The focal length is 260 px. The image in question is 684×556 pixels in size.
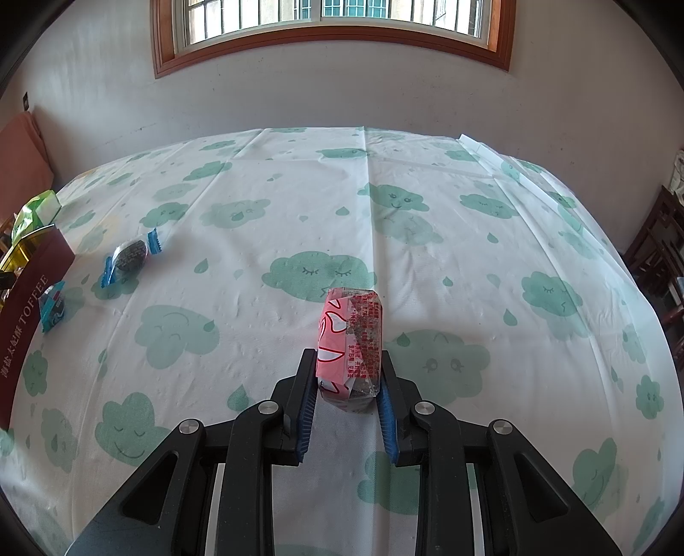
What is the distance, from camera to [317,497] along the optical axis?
0.09m

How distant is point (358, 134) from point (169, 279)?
35.3 centimetres

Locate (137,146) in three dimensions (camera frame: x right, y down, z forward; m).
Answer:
(-1.144, -0.801, 0.963)

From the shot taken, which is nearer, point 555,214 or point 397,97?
point 555,214

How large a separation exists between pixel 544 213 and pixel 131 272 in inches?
17.50

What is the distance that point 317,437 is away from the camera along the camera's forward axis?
10.6 cm

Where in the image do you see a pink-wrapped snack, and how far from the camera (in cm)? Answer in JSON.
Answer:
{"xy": [351, 342], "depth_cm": 10.3}

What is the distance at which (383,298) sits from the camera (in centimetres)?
15.8

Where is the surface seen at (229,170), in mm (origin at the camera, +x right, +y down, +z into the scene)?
(-140, -147, 281)

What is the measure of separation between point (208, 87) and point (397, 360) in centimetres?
129.1

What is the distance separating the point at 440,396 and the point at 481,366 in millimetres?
32

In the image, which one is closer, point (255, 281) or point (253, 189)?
point (255, 281)

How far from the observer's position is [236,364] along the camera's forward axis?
12.8 cm

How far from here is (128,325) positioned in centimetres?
13.8

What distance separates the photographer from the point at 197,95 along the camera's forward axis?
807 millimetres

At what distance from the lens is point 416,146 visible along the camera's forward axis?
34.5 centimetres

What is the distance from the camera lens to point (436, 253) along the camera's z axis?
0.614 feet

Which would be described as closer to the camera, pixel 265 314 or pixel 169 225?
pixel 265 314
